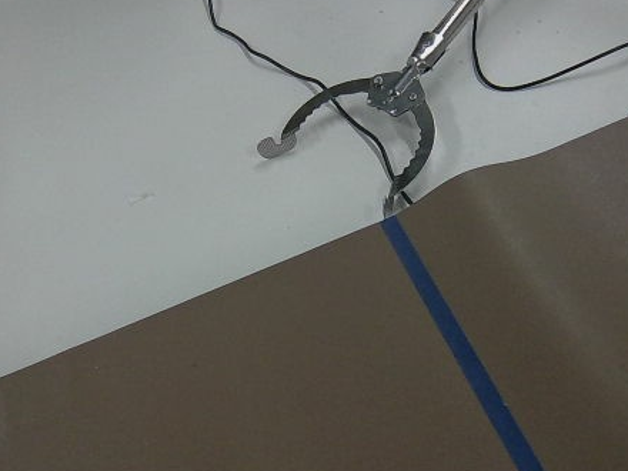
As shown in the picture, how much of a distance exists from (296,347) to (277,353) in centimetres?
1.0

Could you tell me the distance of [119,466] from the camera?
12.88 inches

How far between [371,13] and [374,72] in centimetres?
8.7

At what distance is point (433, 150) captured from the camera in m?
0.545

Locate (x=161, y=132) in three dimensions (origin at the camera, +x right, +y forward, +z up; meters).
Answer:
(-0.138, 0.621, 0.094)

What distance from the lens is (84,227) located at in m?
0.568

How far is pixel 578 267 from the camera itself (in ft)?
1.115

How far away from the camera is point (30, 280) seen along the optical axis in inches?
21.46

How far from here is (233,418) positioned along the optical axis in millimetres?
329

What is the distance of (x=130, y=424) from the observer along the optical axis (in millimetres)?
339

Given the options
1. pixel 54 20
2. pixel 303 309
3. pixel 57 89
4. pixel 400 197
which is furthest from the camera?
pixel 54 20

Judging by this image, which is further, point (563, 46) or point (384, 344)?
point (563, 46)

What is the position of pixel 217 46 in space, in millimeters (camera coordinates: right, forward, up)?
(-96, 683, 189)

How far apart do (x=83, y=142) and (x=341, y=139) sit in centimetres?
24.4

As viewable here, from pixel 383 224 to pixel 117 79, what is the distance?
0.410 metres

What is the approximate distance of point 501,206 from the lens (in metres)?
0.369

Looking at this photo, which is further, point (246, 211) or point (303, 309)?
point (246, 211)

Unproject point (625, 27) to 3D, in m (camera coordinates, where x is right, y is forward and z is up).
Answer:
(0.280, 0.591, 0.187)

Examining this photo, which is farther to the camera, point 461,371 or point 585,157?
point 585,157

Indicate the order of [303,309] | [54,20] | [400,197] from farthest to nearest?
[54,20]
[400,197]
[303,309]

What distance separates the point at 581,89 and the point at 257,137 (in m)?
0.281

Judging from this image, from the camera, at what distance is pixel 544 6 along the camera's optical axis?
62.6cm

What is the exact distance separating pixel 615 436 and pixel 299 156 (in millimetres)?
357
